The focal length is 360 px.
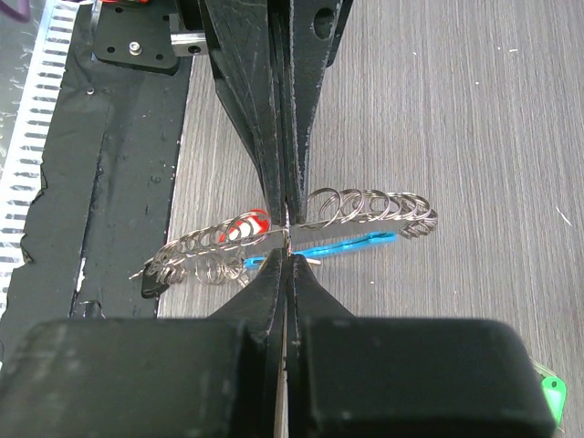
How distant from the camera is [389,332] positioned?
1.33 inches

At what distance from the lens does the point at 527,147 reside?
1.187 ft

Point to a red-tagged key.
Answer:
[245,225]

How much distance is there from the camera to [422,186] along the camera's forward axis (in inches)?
13.06

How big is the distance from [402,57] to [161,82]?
0.235 m

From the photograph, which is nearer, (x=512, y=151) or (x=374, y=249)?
(x=374, y=249)

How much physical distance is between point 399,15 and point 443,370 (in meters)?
0.418

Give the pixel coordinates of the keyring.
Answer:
(365, 213)

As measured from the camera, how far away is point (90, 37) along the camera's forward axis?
0.305 meters

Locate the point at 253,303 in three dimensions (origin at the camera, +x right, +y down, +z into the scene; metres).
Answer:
(-0.010, 0.021, 0.090)

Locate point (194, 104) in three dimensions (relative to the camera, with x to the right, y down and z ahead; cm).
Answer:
(-8.6, -10.0, 31.1)

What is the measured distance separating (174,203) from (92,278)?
0.273 feet

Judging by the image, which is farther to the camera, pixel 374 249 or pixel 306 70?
pixel 374 249

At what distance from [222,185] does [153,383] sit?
27.7 cm

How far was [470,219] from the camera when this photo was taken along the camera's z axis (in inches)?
13.12

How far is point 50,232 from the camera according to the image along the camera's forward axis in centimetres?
26.8

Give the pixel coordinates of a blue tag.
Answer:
[360,243]

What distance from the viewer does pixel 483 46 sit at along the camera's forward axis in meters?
0.379

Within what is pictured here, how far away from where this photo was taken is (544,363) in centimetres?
31.5

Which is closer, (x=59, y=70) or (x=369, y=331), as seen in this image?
(x=369, y=331)
